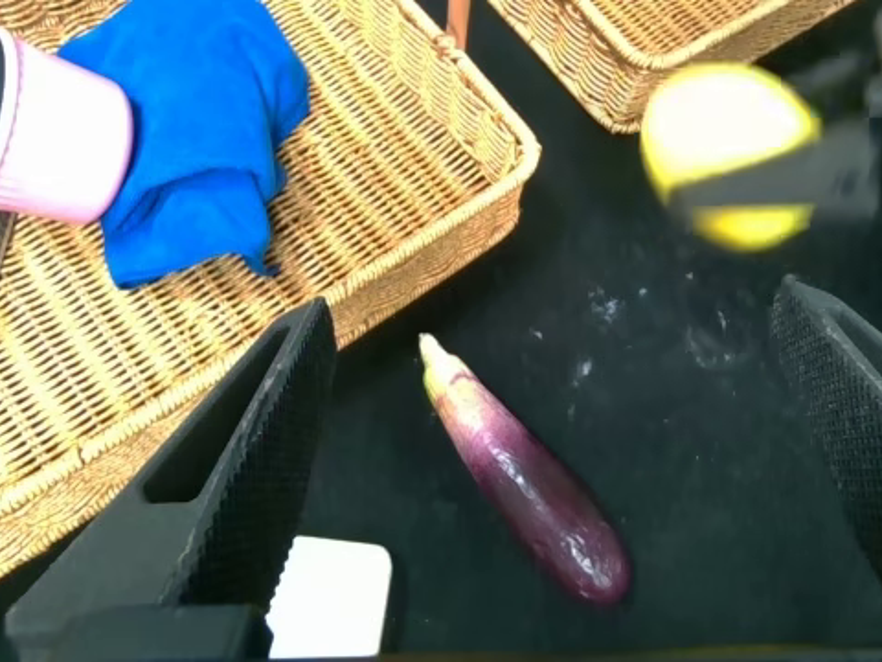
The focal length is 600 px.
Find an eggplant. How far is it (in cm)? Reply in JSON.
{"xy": [526, 480], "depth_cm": 30.0}
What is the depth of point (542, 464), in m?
0.31
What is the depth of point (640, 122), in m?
0.43
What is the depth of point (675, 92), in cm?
24.4
